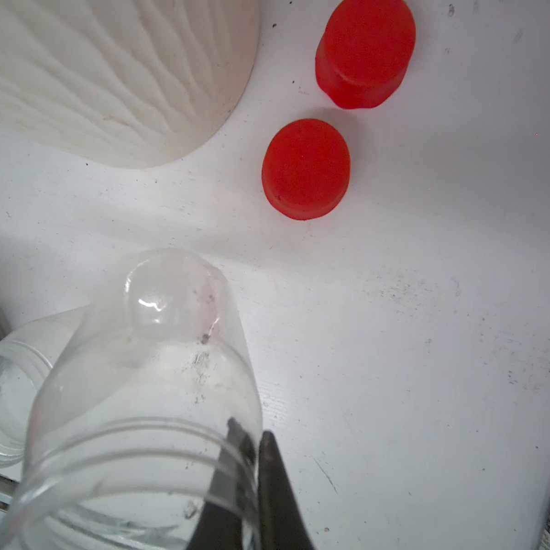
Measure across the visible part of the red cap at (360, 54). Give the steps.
True size ≈ 6.7 cm
Endpoints: (316, 54), (411, 54)
Size in the image = 411 - 316 = 95 px
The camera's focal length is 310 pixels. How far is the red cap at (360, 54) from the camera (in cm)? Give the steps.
Depth = focal length * true size / size in the image = 310 * 6.7 / 95 = 21.9 cm
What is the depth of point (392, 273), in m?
0.26
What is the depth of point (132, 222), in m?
0.28
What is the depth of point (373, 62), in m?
0.22
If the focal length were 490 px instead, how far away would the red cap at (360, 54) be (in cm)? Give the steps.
Depth = focal length * true size / size in the image = 490 * 6.7 / 95 = 34.6 cm
